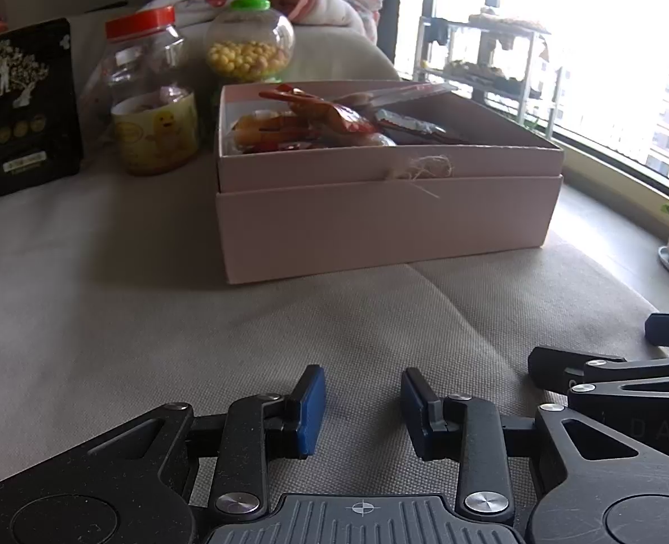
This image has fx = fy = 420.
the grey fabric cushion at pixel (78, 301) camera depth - 201 millimetres
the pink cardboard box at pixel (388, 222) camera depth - 213 millimetres
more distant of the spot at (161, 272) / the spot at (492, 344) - The spot at (161, 272)
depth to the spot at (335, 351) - 180 millimetres
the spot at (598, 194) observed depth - 1851 millimetres
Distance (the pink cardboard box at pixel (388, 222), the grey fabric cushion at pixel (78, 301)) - 174 millimetres
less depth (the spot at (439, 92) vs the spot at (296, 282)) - The spot at (296, 282)
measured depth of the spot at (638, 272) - 1306 millimetres
